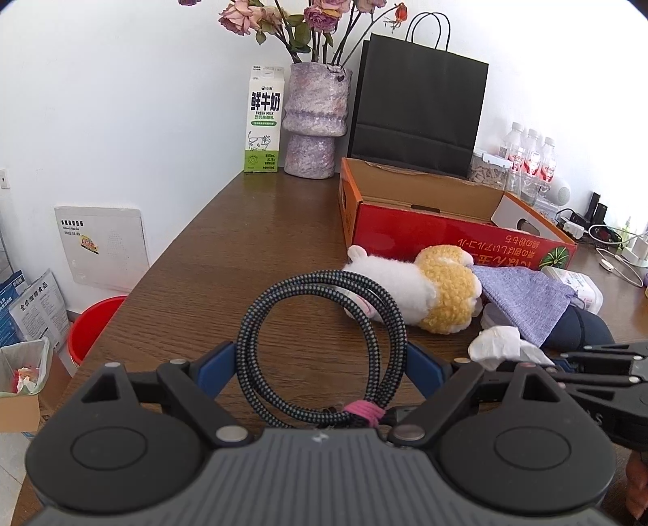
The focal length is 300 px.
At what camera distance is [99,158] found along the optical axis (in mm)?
672

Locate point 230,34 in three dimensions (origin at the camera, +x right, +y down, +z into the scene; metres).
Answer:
(-0.213, -0.553, 0.521)

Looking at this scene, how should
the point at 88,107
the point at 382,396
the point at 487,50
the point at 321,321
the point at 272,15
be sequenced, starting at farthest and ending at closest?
the point at 88,107 > the point at 487,50 > the point at 272,15 > the point at 321,321 > the point at 382,396

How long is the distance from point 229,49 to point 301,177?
375mm

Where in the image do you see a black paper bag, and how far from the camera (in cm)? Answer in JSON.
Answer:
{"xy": [417, 113], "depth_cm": 52.4}

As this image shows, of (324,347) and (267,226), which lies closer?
(324,347)

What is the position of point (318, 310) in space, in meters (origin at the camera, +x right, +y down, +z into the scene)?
(-0.002, 0.034, 0.260)

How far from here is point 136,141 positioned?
2.149ft

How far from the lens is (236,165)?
27.51 inches

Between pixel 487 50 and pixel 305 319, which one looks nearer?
pixel 305 319

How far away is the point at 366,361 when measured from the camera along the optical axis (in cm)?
21.5

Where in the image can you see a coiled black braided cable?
[389, 320]

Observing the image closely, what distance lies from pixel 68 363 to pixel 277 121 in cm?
110.4

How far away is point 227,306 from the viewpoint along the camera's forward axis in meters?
0.250

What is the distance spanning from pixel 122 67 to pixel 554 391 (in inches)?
37.89

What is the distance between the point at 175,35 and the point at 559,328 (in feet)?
2.993

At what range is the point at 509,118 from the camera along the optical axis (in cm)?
59.4

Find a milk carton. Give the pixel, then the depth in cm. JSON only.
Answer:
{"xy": [263, 126], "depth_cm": 56.0}

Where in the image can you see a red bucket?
[95, 328]

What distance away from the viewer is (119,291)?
92.4 cm

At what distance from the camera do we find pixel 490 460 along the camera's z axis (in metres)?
0.045

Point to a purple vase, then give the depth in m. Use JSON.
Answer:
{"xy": [316, 121], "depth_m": 0.529}
